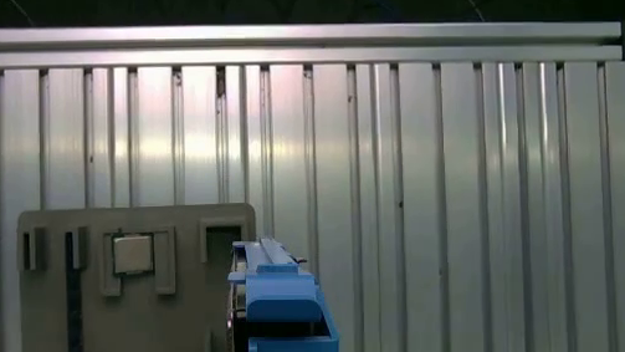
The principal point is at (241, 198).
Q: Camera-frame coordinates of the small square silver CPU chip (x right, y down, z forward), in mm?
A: [-93, 46, 425]
